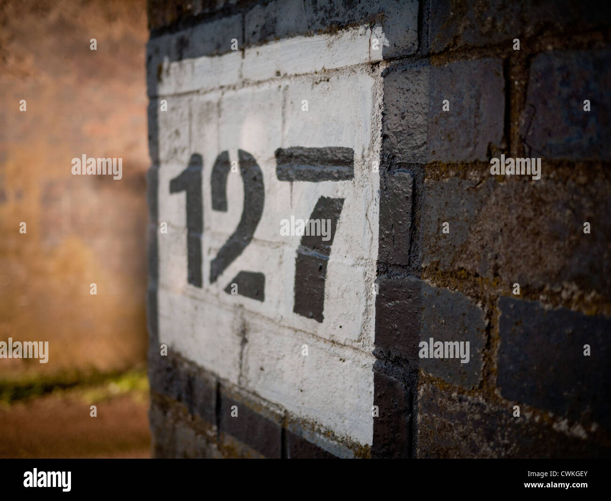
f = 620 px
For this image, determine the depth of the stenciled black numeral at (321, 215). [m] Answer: The depth is 0.505 m.
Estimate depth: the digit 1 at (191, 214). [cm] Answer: It's roughly 62.8 cm from the lens.
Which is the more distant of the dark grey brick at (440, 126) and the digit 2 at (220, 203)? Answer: The digit 2 is more distant.
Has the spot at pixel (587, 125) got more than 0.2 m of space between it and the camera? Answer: yep
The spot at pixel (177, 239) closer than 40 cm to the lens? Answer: nope
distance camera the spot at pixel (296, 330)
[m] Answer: Maybe 0.531 m.
